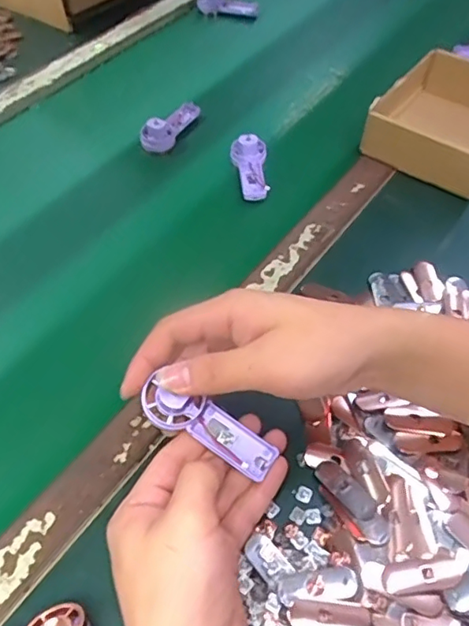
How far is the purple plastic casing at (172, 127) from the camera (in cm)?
66.0
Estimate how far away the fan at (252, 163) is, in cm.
59.9
